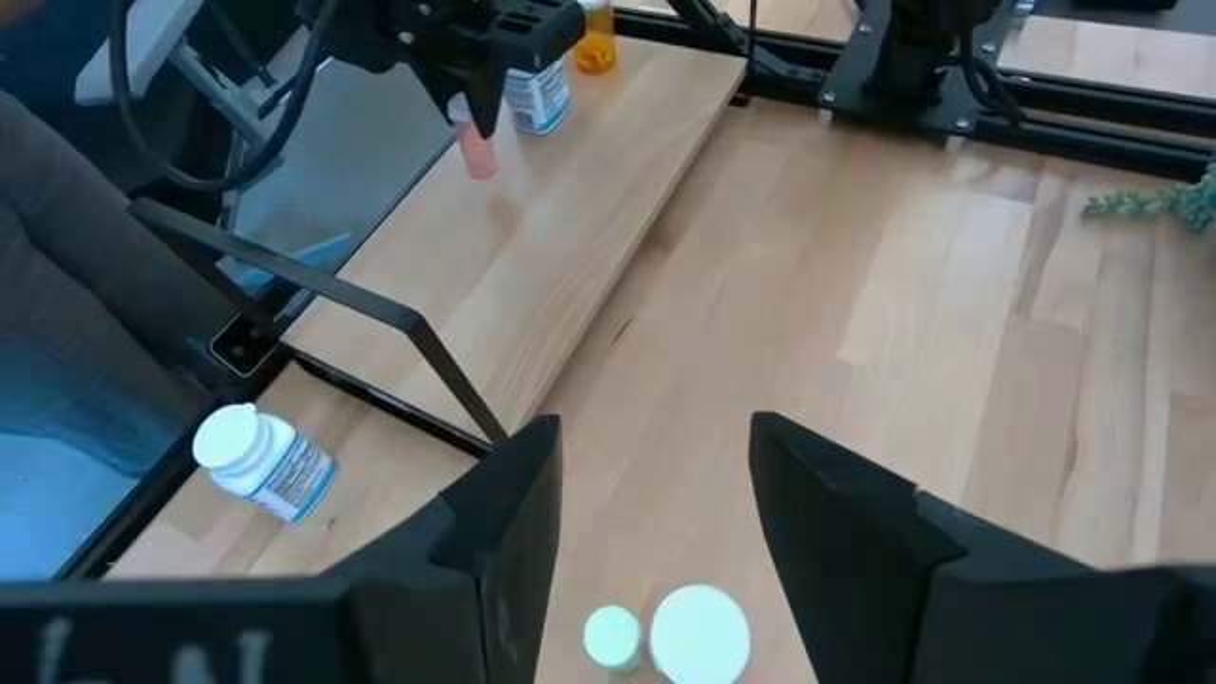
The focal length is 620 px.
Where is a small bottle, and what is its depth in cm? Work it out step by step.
Pixel: (263, 462)
Opposite edges: (201, 427), (324, 491)
Apparent size = sqrt((324 - 201)^2 + (491 - 427)^2) = 139 px
Physical size ≈ 8.8 cm
Depth = focal length * physical size / apparent size = 620 * 8.8 / 139 = 39.3 cm
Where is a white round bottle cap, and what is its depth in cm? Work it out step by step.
Pixel: (698, 626)
Opposite edges: (650, 634), (749, 634)
Apparent size = 749 - 650 = 99 px
Physical size ≈ 4.5 cm
Depth = focal length * physical size / apparent size = 620 * 4.5 / 99 = 28.2 cm
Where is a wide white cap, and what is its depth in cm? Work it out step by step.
Pixel: (225, 437)
Opposite edges: (194, 436), (257, 436)
Apparent size = 257 - 194 = 63 px
Physical size ≈ 3.7 cm
Depth = focal length * physical size / apparent size = 620 * 3.7 / 63 = 36.4 cm
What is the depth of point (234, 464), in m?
0.350
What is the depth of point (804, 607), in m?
0.087
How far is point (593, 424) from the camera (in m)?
0.419
